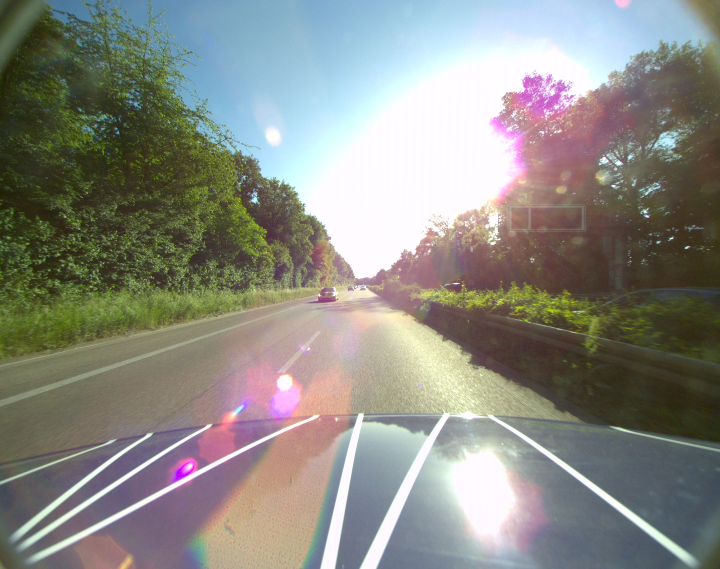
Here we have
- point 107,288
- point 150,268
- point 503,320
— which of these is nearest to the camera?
point 503,320

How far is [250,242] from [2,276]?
14858 mm

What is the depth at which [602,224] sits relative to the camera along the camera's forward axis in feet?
60.6

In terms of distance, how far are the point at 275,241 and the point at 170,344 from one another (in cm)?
3384

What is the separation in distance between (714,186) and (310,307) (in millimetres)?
23826

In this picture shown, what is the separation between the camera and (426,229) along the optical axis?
229 ft

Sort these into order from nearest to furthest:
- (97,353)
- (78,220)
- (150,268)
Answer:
(97,353)
(78,220)
(150,268)

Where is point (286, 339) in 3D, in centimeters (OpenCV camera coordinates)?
(-239, 166, 805)

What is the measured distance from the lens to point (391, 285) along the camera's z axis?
28539 mm

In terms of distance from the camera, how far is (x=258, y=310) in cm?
1850

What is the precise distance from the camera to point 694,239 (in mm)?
14680

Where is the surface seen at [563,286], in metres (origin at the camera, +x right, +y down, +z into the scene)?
(19.83, -0.14, 24.77)

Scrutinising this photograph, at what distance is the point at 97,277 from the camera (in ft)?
37.6

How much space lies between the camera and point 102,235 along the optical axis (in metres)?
11.9

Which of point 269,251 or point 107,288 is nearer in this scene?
point 107,288

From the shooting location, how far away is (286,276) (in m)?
36.8

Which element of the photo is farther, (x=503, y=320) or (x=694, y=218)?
(x=694, y=218)

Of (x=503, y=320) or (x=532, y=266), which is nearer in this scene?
(x=503, y=320)

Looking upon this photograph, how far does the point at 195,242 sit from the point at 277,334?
1330 centimetres

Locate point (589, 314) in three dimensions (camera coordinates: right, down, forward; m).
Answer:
(4.66, 0.56, 5.16)

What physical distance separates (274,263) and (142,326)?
20.7m

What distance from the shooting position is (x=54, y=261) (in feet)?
33.3

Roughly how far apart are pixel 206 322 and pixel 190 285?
241 inches
